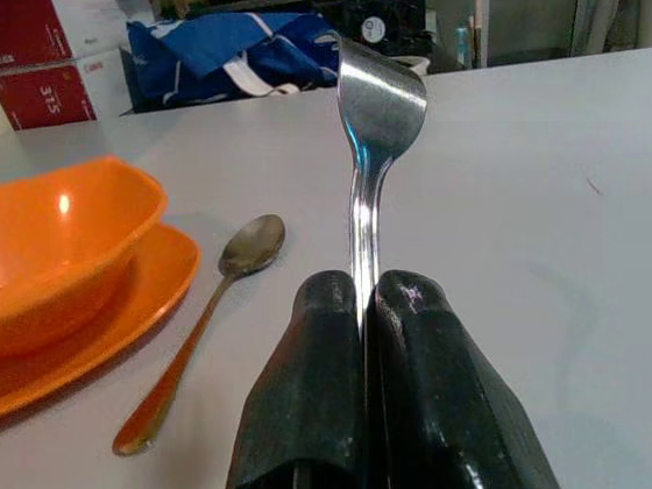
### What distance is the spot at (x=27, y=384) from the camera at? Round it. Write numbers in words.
twenty-three centimetres

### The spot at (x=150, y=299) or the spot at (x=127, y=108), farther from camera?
the spot at (x=127, y=108)

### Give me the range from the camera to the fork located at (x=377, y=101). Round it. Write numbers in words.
twelve centimetres

